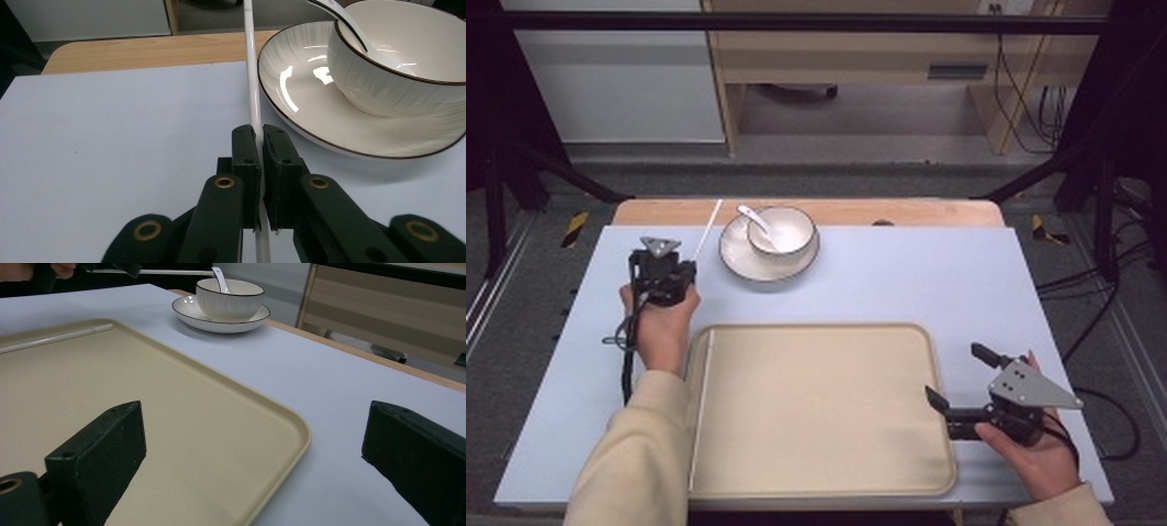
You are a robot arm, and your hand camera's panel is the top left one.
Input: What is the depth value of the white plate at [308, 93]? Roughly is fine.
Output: Roughly 23cm from the viewpoint.
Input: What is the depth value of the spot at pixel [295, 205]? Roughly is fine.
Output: Roughly 8cm from the viewpoint.
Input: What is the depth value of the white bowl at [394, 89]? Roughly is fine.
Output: Roughly 16cm from the viewpoint.
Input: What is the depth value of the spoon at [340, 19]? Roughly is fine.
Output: Roughly 18cm from the viewpoint.
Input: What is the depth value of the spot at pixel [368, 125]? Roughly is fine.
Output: Roughly 21cm from the viewpoint.
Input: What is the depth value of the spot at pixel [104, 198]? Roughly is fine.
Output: Roughly 17cm from the viewpoint.
